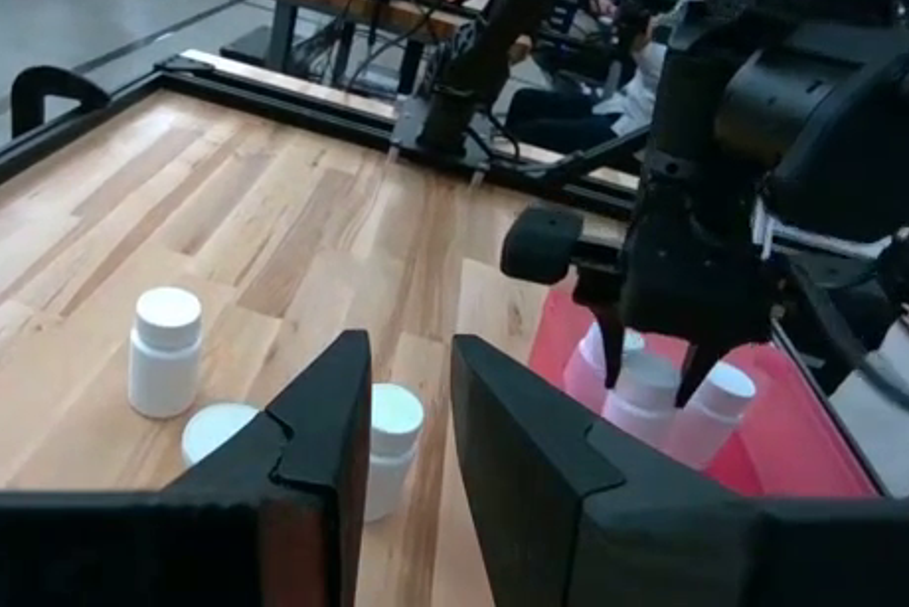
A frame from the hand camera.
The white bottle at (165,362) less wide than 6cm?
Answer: yes
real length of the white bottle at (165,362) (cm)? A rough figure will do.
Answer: close to 8cm
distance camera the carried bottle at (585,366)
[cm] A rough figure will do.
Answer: 44cm.
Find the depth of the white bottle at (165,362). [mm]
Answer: Its depth is about 355mm.
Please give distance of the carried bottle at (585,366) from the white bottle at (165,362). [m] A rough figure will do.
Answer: It comes to 0.28m.
